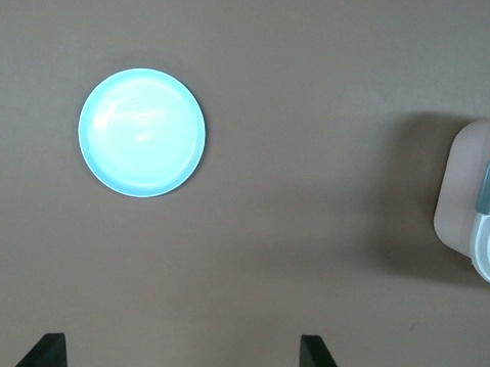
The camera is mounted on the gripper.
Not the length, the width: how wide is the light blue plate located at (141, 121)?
18.6 cm
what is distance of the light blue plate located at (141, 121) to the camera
58.9 cm
